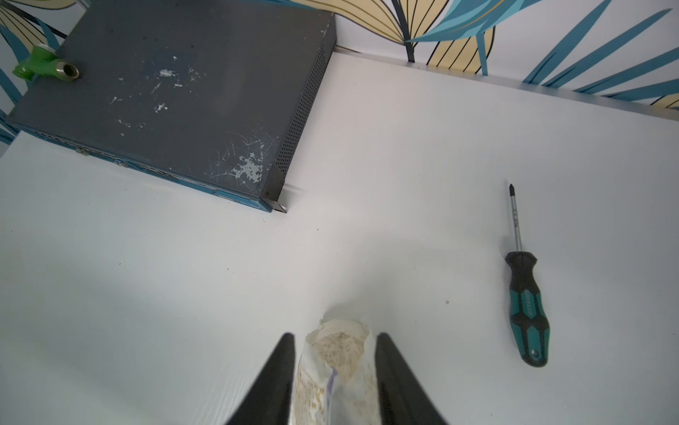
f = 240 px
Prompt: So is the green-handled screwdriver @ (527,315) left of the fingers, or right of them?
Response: It's right for the green-handled screwdriver @ (527,315).

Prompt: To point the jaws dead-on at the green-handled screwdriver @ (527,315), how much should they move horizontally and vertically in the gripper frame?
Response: Move the gripper 7.3 inches to the right and 4.0 inches down.

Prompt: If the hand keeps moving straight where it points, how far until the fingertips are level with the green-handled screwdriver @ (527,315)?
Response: Approx. 4.1 inches.

